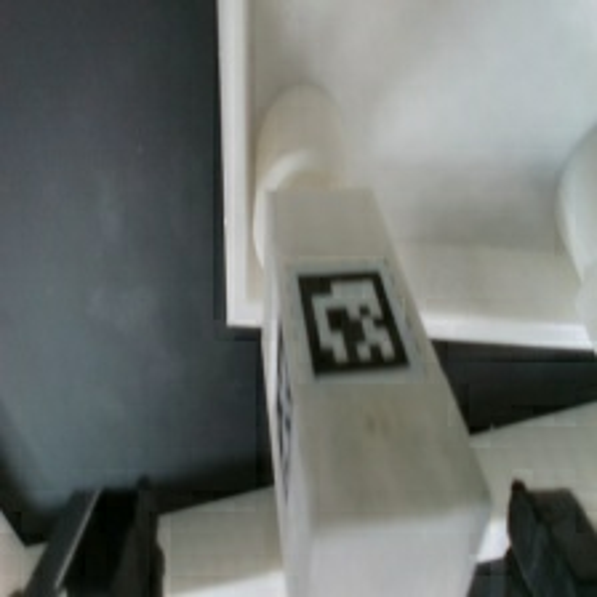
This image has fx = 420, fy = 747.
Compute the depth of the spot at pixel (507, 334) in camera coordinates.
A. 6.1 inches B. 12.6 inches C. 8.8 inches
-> A
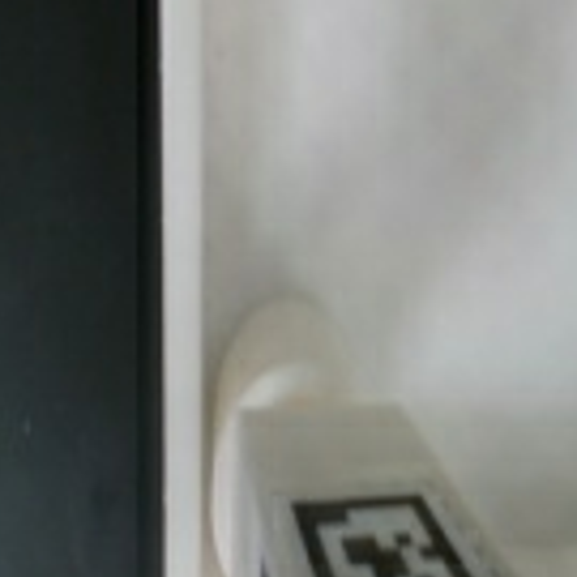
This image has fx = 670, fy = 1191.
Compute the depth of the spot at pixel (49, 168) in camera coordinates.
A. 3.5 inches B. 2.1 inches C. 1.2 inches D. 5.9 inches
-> D
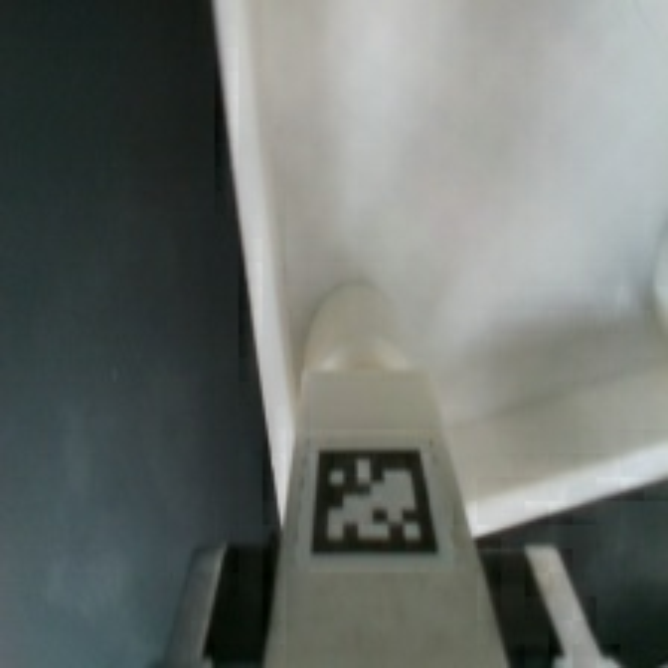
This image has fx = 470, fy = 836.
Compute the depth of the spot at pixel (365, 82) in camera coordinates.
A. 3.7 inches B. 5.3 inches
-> B
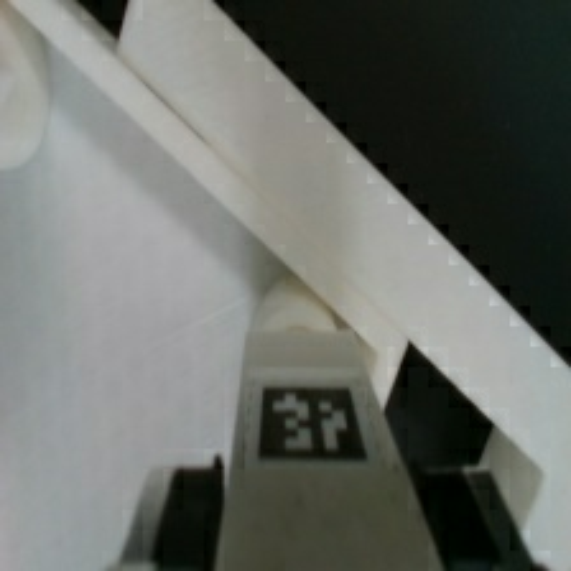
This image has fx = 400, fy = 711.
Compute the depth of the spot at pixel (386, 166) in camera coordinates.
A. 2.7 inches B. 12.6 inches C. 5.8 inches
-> C
